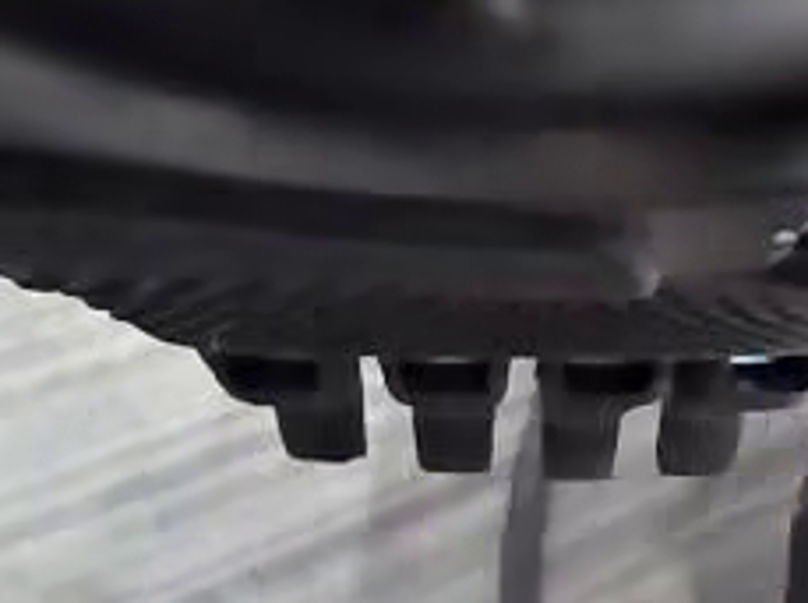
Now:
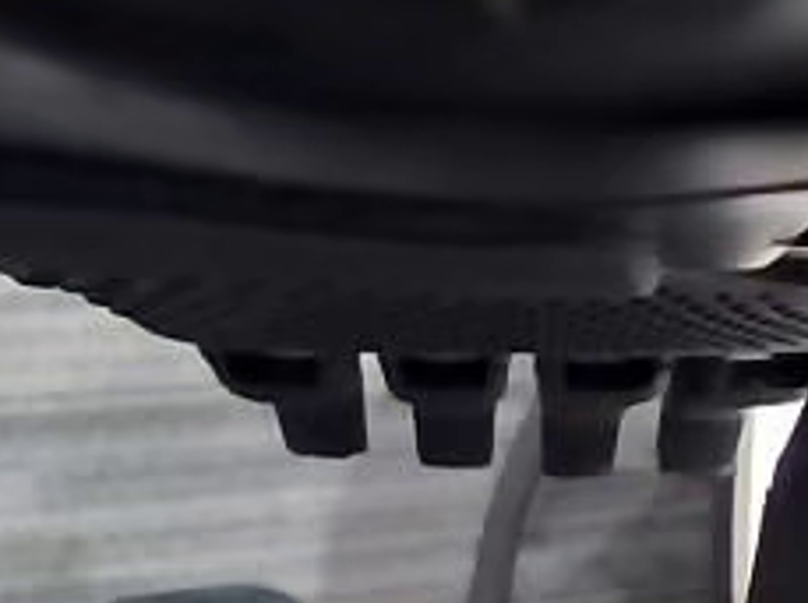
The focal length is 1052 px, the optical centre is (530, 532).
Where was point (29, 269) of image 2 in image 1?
on the gripper
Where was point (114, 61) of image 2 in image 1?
on the gripper
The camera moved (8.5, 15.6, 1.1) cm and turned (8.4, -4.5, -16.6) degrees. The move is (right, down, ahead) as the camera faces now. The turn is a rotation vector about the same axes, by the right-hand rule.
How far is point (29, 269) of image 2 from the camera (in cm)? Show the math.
Match in image 1: it moves with the camera, so can't triangulate
Estimated depth ≈ 6.9 cm
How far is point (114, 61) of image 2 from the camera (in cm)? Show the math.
Match in image 1: it moves with the camera, so can't triangulate
Estimated depth ≈ 4.9 cm
